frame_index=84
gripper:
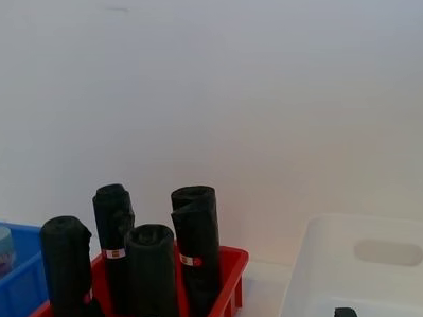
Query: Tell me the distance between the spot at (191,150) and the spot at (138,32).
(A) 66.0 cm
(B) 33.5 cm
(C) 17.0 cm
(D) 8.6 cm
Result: (C)
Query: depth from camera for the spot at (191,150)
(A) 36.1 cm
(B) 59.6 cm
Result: (B)
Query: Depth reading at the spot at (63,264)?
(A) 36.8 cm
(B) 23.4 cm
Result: (A)
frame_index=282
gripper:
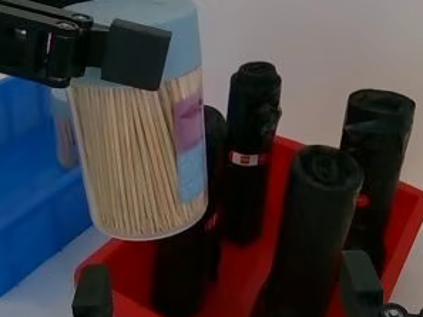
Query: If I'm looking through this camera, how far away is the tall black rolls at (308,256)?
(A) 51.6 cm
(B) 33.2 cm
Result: (B)
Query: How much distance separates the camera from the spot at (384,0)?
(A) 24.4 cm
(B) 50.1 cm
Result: (B)
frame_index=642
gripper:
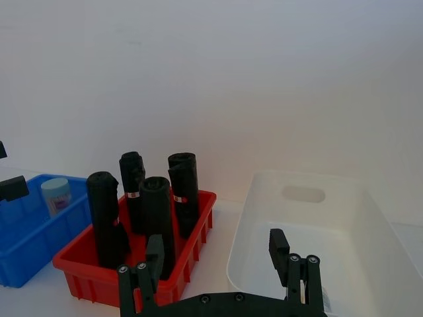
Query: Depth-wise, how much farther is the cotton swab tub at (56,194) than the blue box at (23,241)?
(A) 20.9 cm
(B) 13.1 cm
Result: (B)
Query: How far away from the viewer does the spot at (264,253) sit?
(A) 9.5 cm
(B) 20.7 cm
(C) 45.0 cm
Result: (C)
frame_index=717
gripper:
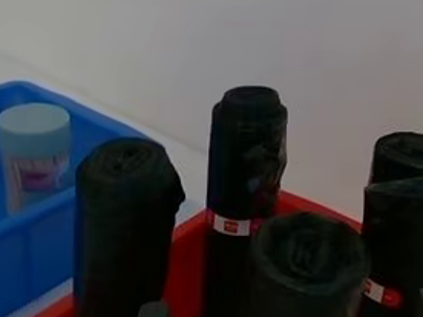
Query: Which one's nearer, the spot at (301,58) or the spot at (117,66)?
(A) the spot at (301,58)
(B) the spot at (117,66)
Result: (A)
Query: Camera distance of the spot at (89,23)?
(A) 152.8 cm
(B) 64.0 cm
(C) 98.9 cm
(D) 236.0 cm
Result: (B)
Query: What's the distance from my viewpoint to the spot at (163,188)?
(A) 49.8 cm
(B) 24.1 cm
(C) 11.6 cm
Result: (B)
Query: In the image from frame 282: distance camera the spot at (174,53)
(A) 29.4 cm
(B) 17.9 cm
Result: (B)
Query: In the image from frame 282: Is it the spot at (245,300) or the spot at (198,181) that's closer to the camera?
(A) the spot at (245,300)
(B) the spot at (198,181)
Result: (B)
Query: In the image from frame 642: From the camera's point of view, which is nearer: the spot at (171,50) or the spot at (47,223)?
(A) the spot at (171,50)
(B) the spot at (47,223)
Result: (B)
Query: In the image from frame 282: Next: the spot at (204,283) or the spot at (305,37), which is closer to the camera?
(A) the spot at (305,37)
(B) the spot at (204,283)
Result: (B)
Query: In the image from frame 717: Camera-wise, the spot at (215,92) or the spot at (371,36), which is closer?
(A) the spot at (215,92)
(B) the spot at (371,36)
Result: (B)
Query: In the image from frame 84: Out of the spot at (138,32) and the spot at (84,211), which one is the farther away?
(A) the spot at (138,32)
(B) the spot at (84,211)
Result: (B)
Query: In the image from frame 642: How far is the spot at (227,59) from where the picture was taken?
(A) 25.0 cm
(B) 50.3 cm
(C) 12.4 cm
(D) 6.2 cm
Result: (B)
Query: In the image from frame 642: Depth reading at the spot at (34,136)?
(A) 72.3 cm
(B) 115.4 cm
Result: (A)
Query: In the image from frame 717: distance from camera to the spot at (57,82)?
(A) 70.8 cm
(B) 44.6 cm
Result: (A)
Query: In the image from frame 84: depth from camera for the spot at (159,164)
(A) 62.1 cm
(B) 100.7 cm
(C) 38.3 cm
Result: (A)
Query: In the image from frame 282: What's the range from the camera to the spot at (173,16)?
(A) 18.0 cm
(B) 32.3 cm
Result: (A)
